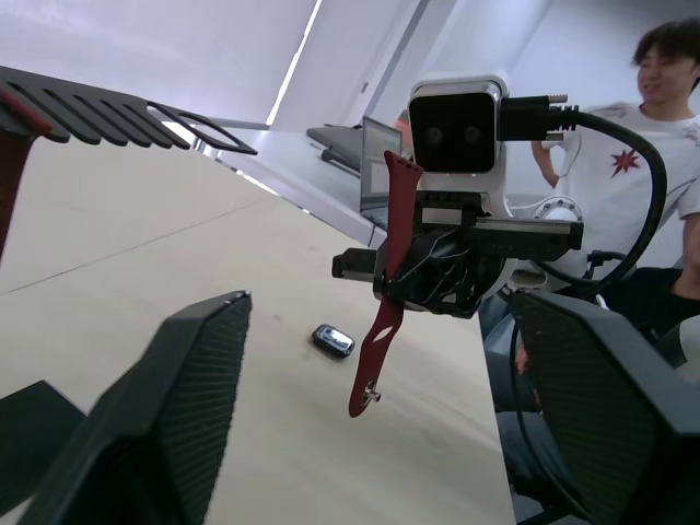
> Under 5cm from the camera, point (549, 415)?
No.
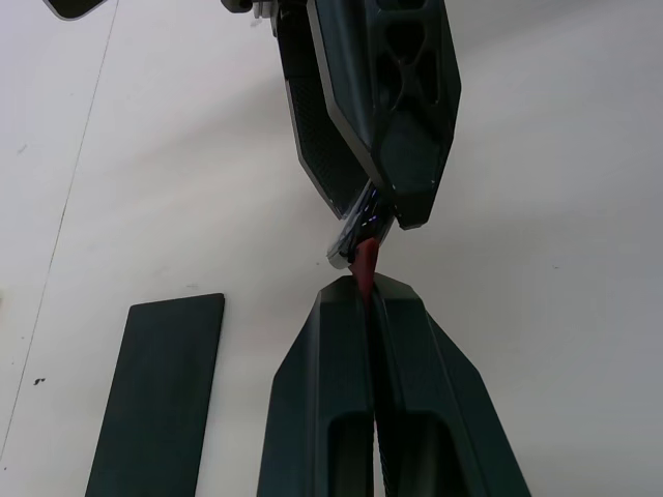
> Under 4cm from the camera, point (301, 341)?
No.
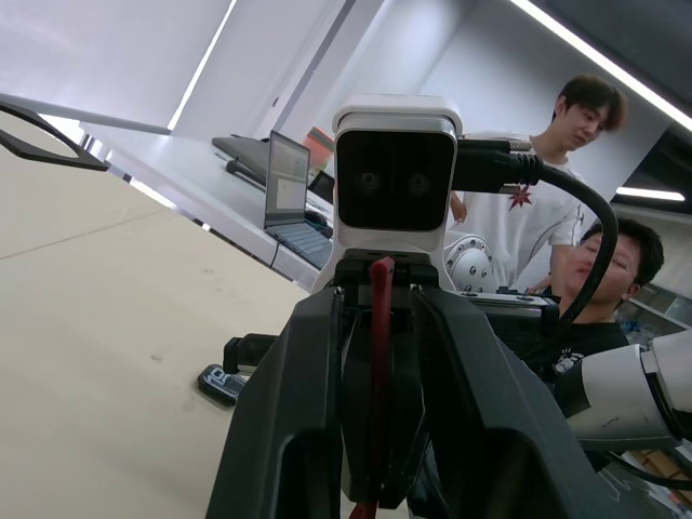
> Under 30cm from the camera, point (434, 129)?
Yes.
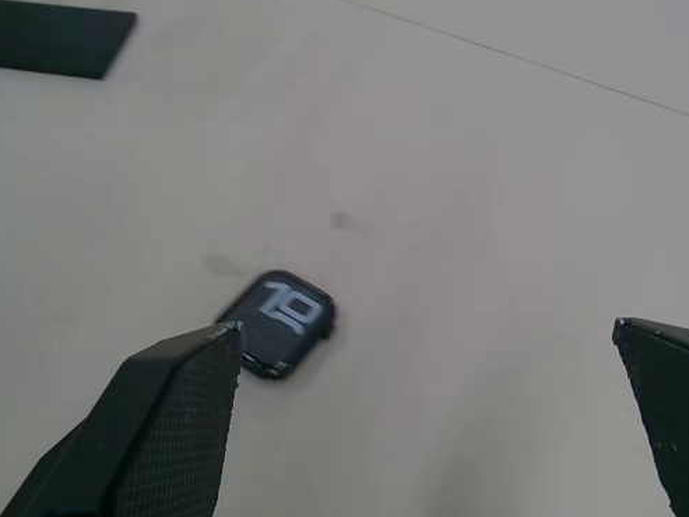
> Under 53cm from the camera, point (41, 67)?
Yes.
